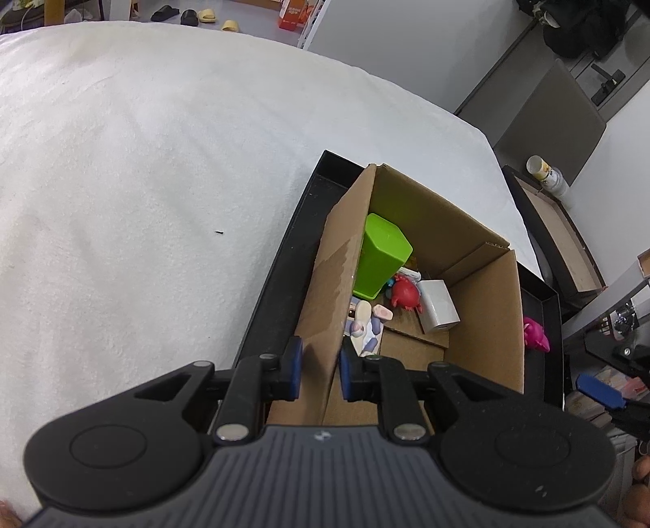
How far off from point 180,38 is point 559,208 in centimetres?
108.6

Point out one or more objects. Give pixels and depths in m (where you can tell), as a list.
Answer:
- red crab toy [404, 294]: 0.234 m
- green cup [382, 253]: 0.203 m
- white block [439, 310]: 0.245 m
- black tray [276, 284]
- open cardboard box [479, 308]: 0.235 m
- pastel figurine [365, 325]: 0.194 m

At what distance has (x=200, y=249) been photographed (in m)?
0.22

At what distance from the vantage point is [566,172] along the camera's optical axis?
69.6cm

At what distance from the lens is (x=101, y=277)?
0.18 meters

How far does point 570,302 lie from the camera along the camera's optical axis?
447 mm

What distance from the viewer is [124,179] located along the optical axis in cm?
22.0

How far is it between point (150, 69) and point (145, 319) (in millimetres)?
364

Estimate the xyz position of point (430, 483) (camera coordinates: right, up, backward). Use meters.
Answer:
(0.019, -0.037, -0.041)

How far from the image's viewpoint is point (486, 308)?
0.23 meters

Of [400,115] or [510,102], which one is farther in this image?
[510,102]

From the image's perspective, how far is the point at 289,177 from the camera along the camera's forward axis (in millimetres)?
293

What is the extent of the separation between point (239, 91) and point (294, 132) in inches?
4.18

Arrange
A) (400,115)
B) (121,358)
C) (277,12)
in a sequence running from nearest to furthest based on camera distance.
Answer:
(121,358) < (400,115) < (277,12)

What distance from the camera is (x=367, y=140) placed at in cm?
38.5

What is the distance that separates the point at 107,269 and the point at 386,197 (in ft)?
0.70

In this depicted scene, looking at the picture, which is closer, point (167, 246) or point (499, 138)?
point (167, 246)

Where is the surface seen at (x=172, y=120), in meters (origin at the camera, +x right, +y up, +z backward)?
(-0.164, 0.166, -0.273)
